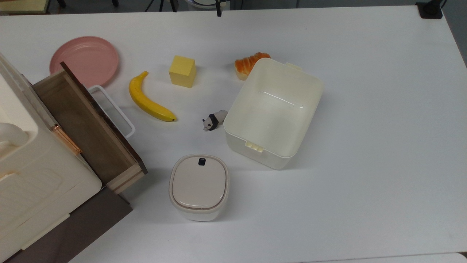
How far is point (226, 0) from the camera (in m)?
0.60
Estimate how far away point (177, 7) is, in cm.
66.5
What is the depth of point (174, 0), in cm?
64.2
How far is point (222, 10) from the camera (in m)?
0.64
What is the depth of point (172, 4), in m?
0.65
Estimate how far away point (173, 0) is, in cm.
64.2
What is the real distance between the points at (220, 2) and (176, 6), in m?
0.10
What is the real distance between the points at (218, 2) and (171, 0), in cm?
9.7
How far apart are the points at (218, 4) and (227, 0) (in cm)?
2.7
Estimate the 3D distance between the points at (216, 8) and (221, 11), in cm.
1.3
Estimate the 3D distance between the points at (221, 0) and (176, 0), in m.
0.10
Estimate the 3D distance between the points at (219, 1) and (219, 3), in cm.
1.1
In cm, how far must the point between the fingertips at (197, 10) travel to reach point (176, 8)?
4.3
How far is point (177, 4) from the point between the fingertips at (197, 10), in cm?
4.3
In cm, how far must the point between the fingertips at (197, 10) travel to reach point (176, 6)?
4.3
